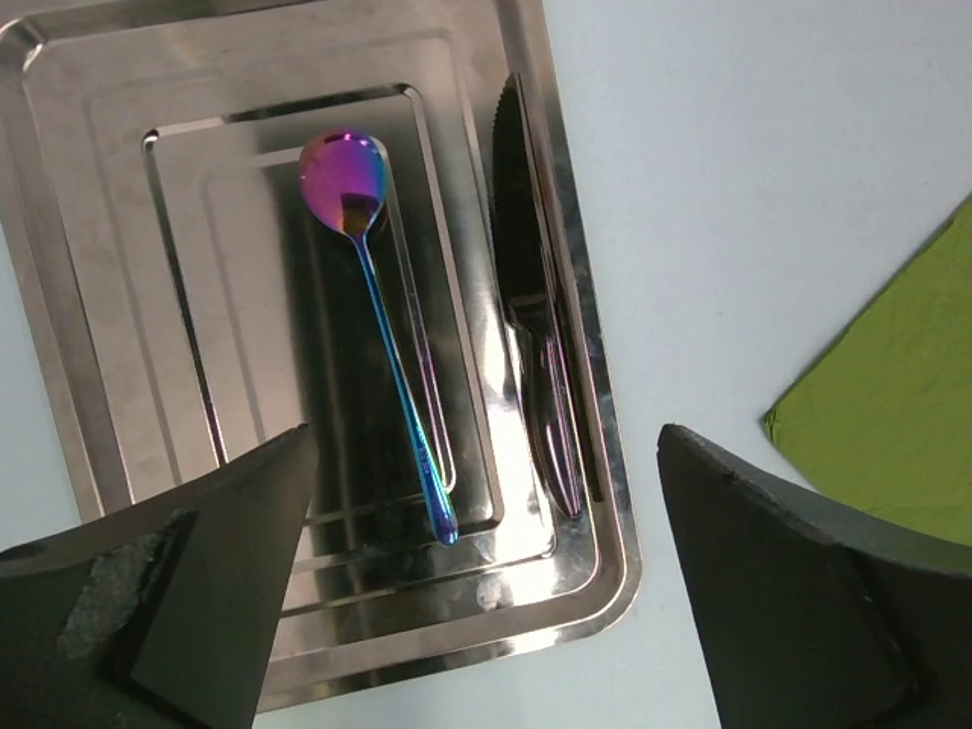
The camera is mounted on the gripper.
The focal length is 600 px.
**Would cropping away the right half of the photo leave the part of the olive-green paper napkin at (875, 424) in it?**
No.

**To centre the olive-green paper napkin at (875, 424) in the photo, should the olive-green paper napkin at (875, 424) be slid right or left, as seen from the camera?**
Left.

